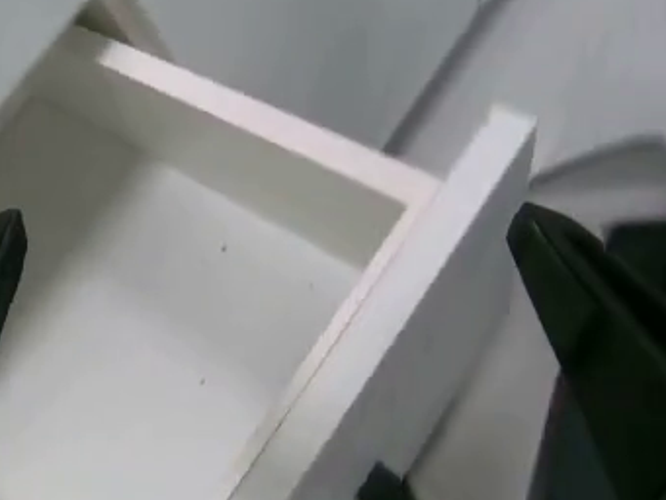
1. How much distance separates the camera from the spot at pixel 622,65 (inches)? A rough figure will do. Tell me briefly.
From the lens, the spot at pixel 622,65 is about 35 inches away.
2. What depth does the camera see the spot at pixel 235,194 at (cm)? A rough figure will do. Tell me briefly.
Relative to the camera, the spot at pixel 235,194 sits at a depth of 46 centimeters.
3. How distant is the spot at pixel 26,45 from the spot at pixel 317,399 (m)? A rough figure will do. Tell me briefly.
distance from the spot at pixel 317,399 to the spot at pixel 26,45 is roughly 0.24 meters
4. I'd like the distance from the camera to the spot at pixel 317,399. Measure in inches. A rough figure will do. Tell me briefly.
The spot at pixel 317,399 appears at a camera distance of 9 inches.
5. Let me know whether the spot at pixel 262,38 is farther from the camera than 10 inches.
yep
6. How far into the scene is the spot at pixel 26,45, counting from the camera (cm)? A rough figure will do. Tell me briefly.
The z-distance from the camera to the spot at pixel 26,45 is 31 centimeters.
